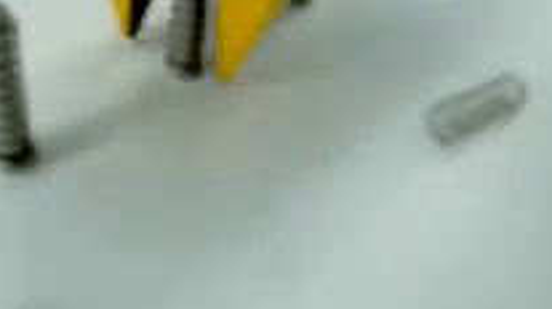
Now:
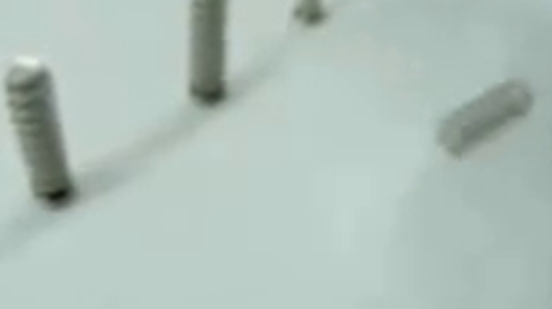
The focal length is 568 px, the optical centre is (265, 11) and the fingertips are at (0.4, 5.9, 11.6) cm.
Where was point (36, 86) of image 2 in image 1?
out of view
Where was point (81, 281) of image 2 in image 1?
[39, 247]
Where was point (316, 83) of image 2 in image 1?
[301, 64]
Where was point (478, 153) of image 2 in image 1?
[469, 146]
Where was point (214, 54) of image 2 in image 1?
[195, 28]
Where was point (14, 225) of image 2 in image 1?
out of view
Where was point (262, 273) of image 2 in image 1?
[235, 253]
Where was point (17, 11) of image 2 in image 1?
out of view
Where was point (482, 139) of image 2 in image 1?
[474, 132]
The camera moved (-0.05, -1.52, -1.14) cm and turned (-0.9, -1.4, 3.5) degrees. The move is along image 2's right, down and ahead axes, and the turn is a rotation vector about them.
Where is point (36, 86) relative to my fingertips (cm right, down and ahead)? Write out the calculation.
Match in image 1: out of view, so can't triangulate
Depth by eye ≈ 15.8 cm
Right of the camera ≈ -6.8 cm
Down from the camera ≈ 2.2 cm
Offset = (right, down, depth) - fingertips = (-6.8, 2.2, 15.8) - (0.4, 5.9, 11.6) = (-7.2, -3.7, 4.2) cm
Is that point where the fingertips would close? no
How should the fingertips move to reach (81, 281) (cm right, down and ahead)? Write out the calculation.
Match in image 1: (39, 247)
Lens distortion: too large to triangulate
Depth by eye ≈ 16.0 cm
Right of the camera ≈ -5.9 cm
Down from the camera ≈ 8.6 cm
Offset = (right, down, depth) - fingertips = (-5.9, 8.6, 16.0) - (0.4, 5.9, 11.6) = (-6.3, 2.7, 4.4) cm
Is that point where the fingertips would close? no
